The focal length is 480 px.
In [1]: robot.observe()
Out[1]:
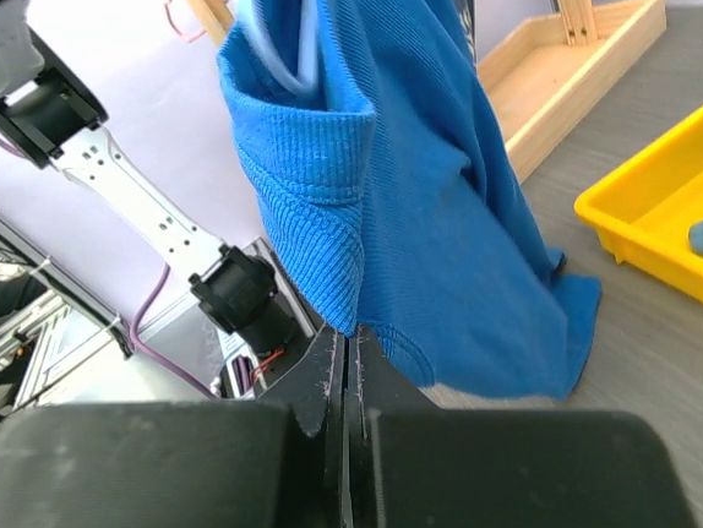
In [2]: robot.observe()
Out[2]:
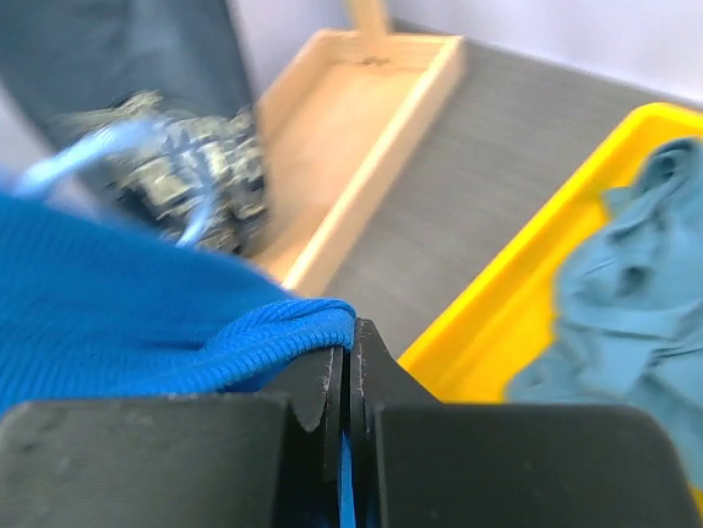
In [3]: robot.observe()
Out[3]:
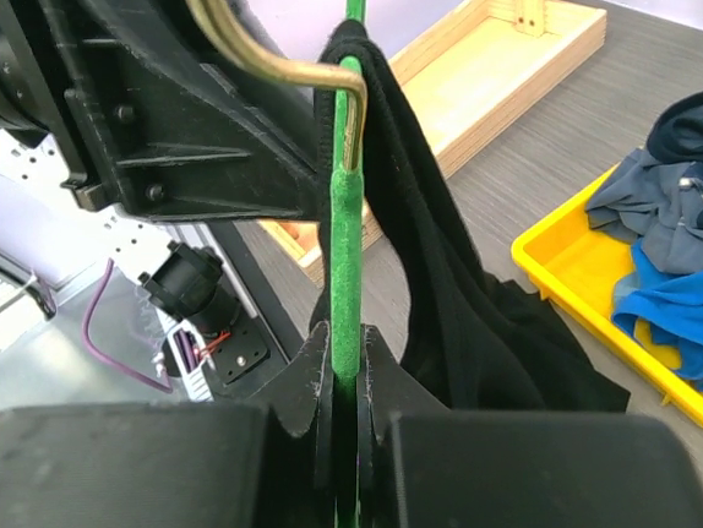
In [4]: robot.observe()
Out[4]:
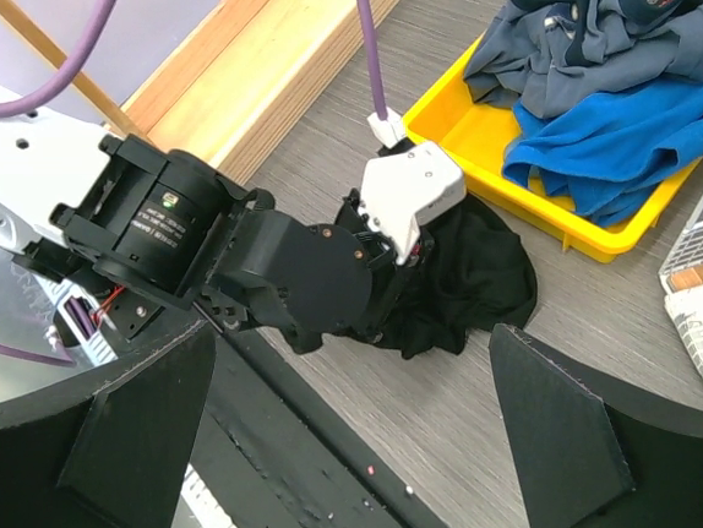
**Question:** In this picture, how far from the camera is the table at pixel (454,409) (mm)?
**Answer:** 403 mm

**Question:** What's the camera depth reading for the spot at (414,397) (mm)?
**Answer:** 418 mm

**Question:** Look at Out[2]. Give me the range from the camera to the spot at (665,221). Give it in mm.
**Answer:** 397 mm

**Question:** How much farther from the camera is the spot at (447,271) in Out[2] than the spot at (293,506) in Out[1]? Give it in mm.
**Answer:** 459 mm

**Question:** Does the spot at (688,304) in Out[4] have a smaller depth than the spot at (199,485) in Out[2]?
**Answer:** Nope

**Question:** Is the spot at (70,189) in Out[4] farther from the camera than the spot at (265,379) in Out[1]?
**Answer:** Nope

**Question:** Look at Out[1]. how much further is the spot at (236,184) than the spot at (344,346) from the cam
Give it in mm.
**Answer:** 727 mm

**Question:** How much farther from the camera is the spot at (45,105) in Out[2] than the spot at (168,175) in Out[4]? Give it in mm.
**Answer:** 130 mm

